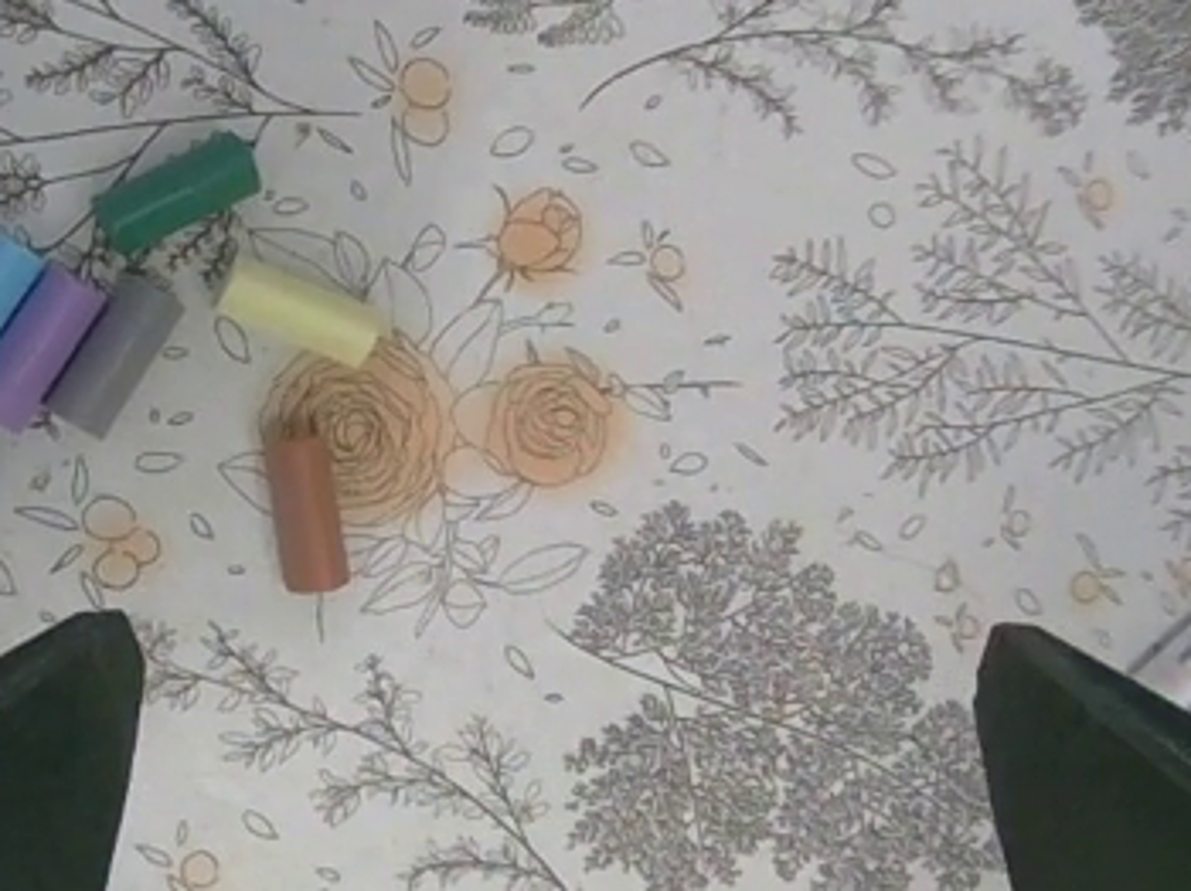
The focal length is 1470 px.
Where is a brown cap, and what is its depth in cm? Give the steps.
Pixel: (297, 457)
Opposite edges: (294, 433), (318, 591)
Size in the image = sqrt((318 - 294)**2 + (591 - 433)**2) = 160 px
Physical size ~ 3.1 cm
Depth = focal length * physical size / size in the image = 1470 * 3.1 / 160 = 28.5 cm
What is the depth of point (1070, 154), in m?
0.355
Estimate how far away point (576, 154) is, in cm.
31.0
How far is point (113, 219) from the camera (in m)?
0.269
